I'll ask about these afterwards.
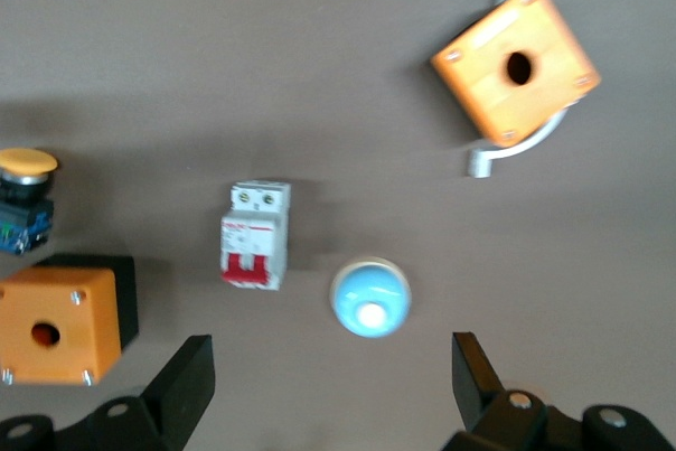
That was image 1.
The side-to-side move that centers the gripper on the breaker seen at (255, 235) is 5.9 cm to the left.
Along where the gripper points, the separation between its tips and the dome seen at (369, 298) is 16.3 cm.
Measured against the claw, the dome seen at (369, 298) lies right.
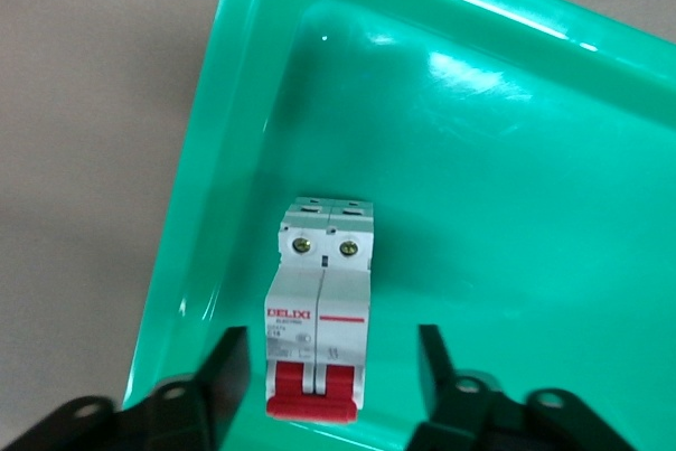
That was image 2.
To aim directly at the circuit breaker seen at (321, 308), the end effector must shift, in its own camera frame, up.
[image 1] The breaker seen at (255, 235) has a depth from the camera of 29.3 cm.
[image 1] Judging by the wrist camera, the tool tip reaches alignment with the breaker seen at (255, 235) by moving up.
